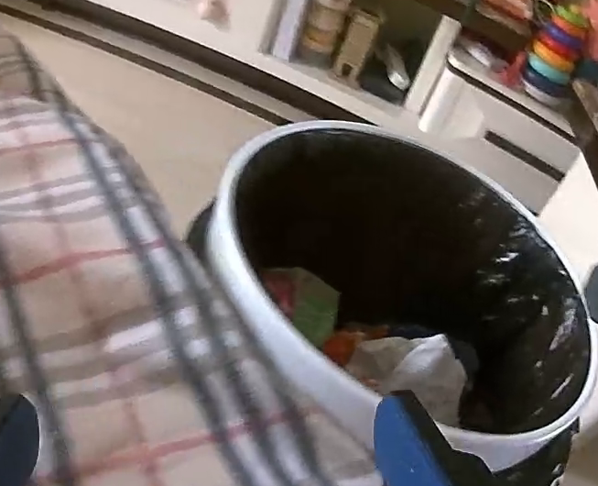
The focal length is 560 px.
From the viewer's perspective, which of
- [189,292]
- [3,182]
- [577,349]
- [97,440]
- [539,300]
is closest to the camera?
[97,440]

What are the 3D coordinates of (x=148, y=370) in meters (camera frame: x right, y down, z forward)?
(-0.050, 0.044, 0.185)

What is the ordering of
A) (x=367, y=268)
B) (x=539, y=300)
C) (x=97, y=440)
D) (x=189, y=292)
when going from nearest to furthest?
(x=97, y=440)
(x=189, y=292)
(x=539, y=300)
(x=367, y=268)

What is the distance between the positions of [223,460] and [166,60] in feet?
4.499

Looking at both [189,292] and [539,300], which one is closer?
[189,292]

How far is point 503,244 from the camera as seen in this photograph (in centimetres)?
32.8

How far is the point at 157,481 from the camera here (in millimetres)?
160

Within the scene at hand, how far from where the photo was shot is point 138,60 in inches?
54.28

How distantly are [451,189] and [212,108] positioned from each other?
3.477ft

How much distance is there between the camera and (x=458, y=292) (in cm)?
35.0

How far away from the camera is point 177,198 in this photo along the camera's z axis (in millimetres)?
1059

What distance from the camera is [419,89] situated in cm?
134.5

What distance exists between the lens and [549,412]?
239 millimetres

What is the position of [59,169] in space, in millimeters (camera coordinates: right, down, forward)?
(-104, -33, 230)

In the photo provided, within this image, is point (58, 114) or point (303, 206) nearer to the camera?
point (58, 114)

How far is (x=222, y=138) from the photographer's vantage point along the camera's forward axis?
1.245 meters

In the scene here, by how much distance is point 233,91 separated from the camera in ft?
4.531

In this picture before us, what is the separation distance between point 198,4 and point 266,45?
19.9 centimetres

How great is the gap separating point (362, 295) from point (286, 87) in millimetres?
1100

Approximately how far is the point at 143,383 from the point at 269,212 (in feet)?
0.475

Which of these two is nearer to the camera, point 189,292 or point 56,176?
point 189,292

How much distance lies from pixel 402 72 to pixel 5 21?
1084 mm

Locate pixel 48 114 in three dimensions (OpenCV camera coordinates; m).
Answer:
(-0.124, -0.066, 0.260)
